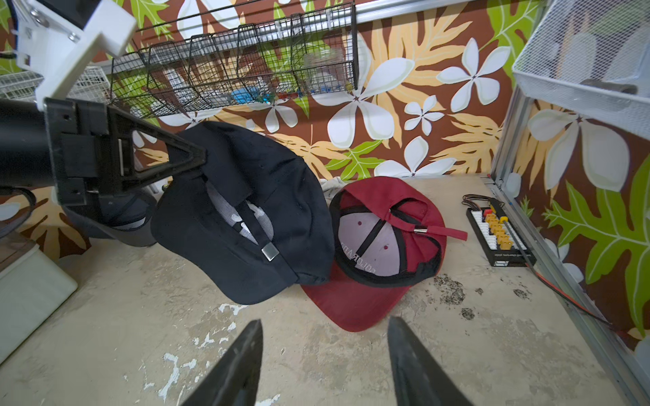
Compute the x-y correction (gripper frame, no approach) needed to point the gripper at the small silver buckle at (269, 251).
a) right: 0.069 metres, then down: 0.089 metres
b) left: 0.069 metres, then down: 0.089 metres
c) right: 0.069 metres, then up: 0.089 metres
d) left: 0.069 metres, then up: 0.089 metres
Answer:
b
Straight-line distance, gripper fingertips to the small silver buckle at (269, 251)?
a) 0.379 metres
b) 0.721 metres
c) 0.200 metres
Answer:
c
